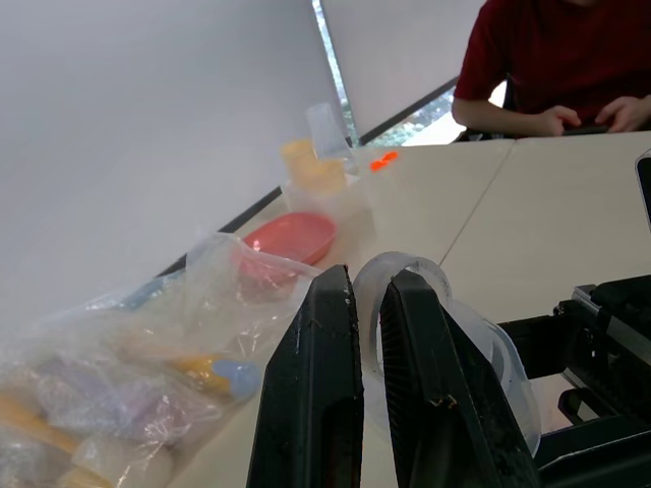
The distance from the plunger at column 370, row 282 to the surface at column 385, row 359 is 2.1 centimeters.
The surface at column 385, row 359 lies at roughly 8.0 centimeters from the camera.
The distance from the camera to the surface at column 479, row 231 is 48.3 centimeters.
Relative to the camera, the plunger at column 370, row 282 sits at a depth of 9.5 centimeters.
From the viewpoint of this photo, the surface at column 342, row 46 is 93.3 centimeters away.
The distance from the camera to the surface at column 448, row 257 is 46.1 centimeters.
